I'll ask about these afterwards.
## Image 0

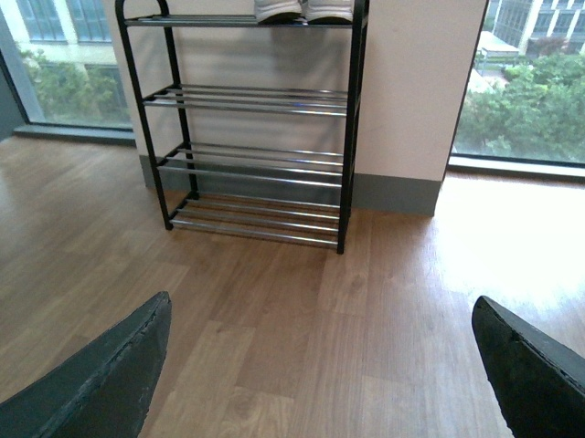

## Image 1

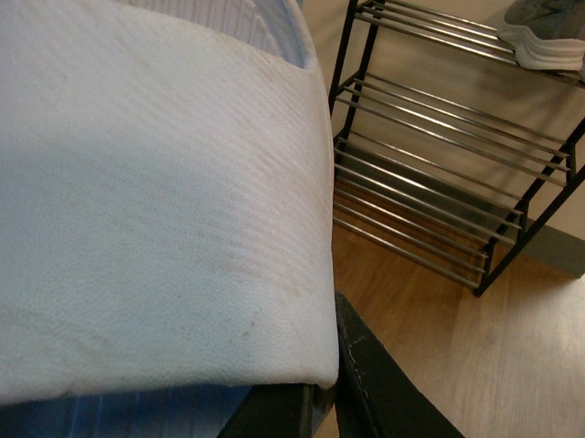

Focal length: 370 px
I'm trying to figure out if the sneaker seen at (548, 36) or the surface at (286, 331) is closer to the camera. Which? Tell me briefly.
The surface at (286, 331), I think.
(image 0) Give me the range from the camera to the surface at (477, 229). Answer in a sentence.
I'd estimate 106.0 centimetres.
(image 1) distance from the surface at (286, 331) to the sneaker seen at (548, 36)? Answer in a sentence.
My estimate is 60.0 centimetres.
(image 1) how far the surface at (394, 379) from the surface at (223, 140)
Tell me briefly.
Looks like 5.4 centimetres.
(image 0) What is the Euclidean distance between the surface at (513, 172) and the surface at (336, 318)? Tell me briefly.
Roughly 95.2 centimetres.
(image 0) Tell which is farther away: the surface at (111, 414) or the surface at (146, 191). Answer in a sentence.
I think the surface at (146, 191).
